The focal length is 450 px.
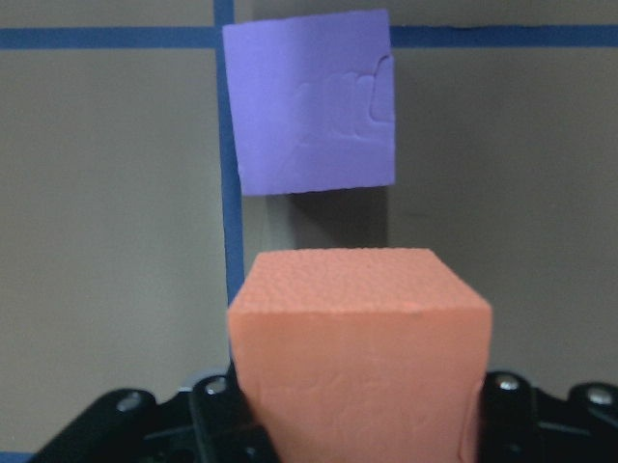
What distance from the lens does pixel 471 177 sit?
0.226 metres

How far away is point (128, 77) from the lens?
0.720 feet

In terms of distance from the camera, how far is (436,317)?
0.104 m

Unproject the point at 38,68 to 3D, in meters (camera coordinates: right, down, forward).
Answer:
(-0.136, -0.079, 0.219)

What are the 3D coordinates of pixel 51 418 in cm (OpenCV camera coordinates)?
(-15.6, 11.1, 26.4)

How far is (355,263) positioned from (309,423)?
5.0cm

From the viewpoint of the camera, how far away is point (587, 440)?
0.089 meters

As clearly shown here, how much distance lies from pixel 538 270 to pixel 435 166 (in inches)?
3.09

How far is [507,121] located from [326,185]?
0.111m

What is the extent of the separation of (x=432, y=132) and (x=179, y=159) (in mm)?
127

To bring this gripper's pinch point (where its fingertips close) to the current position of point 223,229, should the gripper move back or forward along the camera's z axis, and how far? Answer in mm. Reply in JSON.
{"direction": "forward", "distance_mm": 76}

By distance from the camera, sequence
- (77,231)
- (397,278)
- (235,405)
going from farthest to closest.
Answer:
(77,231) > (397,278) > (235,405)

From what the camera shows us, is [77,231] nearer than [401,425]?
No

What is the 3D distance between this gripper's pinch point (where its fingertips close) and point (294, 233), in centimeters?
8.7

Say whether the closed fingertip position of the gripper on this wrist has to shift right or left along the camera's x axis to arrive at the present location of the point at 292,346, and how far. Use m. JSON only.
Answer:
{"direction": "left", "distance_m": 0.017}

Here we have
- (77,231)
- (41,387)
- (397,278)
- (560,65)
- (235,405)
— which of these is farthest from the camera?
(41,387)

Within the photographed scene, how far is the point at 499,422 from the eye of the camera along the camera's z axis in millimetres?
86

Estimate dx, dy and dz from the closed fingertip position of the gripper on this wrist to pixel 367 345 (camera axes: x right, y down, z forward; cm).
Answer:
(0.0, -1.2, -5.4)

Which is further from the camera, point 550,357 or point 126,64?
point 550,357

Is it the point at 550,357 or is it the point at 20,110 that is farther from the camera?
the point at 550,357

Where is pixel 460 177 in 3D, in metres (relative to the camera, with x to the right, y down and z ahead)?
(0.072, -0.027, 0.226)

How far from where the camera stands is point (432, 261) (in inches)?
5.56

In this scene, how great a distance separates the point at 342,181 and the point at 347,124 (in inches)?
0.80

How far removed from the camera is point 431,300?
0.355ft

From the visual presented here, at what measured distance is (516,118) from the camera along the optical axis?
0.219 meters

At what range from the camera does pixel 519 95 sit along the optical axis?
0.217 m

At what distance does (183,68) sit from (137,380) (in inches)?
6.79
